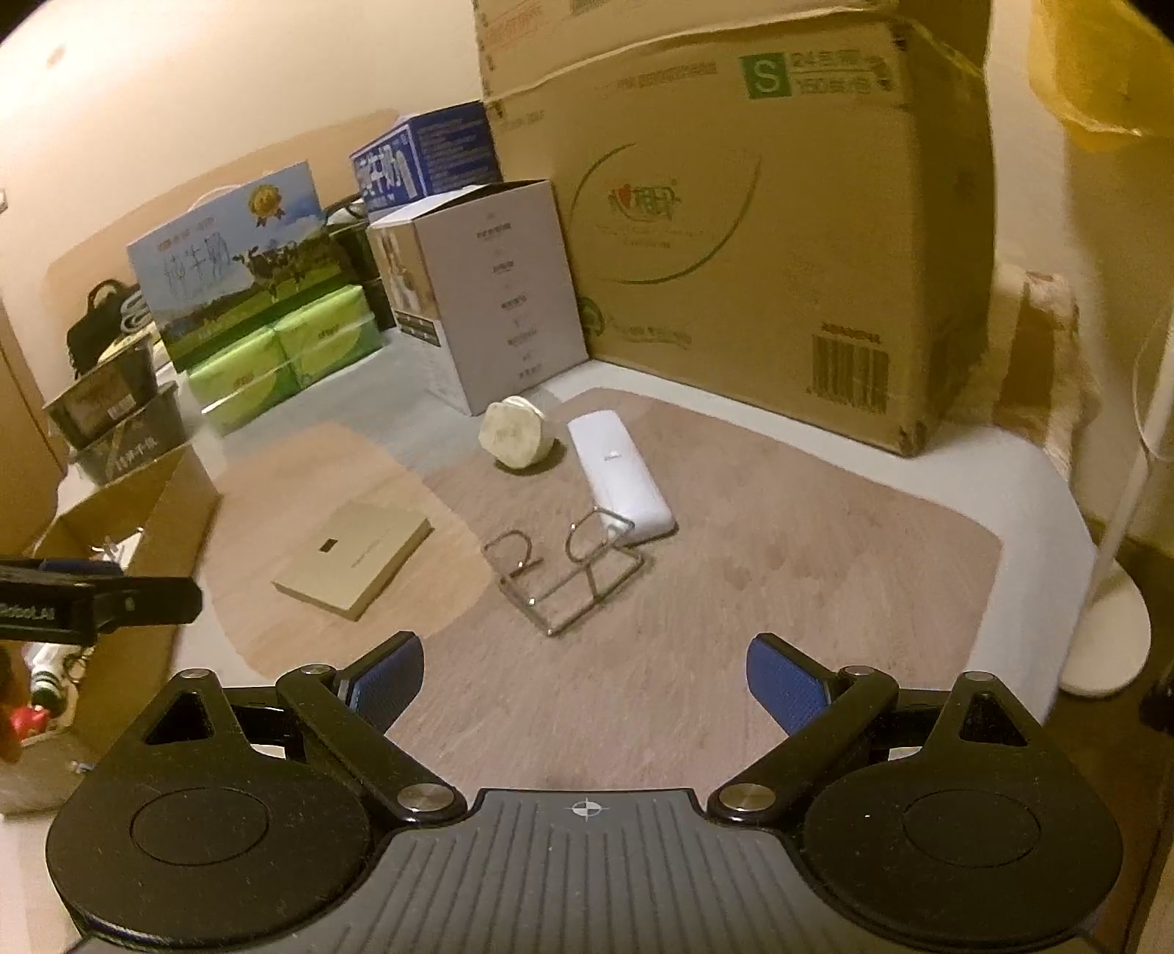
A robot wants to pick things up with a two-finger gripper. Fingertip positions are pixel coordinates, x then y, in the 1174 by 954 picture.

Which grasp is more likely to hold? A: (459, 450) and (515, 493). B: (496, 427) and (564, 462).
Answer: B

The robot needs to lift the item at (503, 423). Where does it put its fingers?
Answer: [[470, 466], [558, 422]]

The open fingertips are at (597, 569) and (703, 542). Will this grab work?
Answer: No

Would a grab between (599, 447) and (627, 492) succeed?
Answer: No

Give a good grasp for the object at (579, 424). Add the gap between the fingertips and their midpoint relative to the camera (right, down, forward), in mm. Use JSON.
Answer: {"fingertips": [[569, 481], [655, 456]], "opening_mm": 58, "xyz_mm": [18, -25, 357]}

